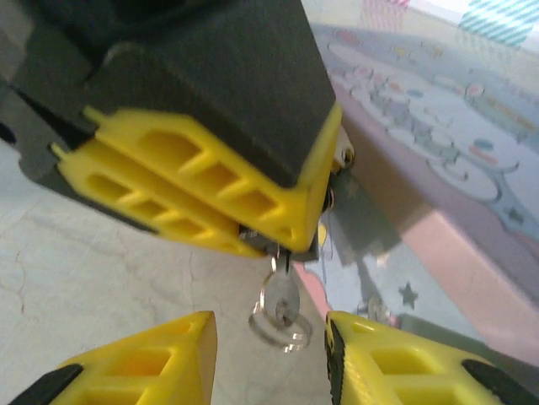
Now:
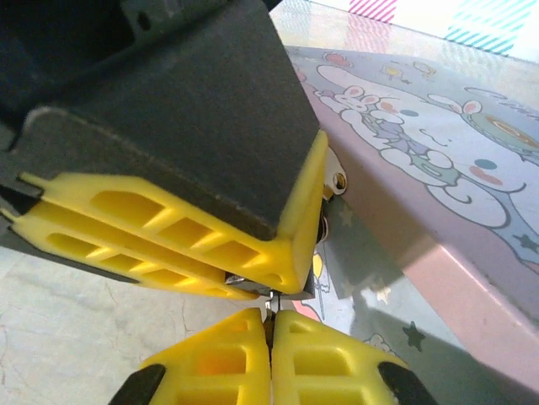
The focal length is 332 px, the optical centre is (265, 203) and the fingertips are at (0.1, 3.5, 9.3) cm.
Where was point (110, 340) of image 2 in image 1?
[121, 282]
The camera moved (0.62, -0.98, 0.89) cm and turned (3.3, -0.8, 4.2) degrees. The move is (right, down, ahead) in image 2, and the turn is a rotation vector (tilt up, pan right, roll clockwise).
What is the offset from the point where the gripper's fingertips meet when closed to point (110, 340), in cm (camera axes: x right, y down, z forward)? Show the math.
In image 1: (121, 282)
Lens distortion: small
Without the rotation = (121, 282) rotated by (-3.3, 0.8, -4.2) degrees = (131, 312)
Parallax in y = 312 − 340 = -28 px
Pixels from centre = 312 − 203 = 109 px
Depth = (focal length × move down − pixels from centre × move ahead) / parallax = (332 × (-0.98) − 109 × 0.89) / (-28) = (-325.36 − 97.01) / (-28) = -422.37 / (-28) = 15.1 cm
Right of the camera = (x − centre x) × depth / focal length = (110 − 265) × 15.1 / 332 = -7.0 cm
Down from the camera = (y − centre y) × depth / focal length = (340 − 203) × 15.1 / 332 = 6.2 cm
From the fingertips = (right, down, depth) − fingertips = (-7.0, 6.2, 15.1) − (0.1, 3.5, 9.3) = (-7.1, 2.7, 5.8) cm
Would closing now pinch that exact spot? no
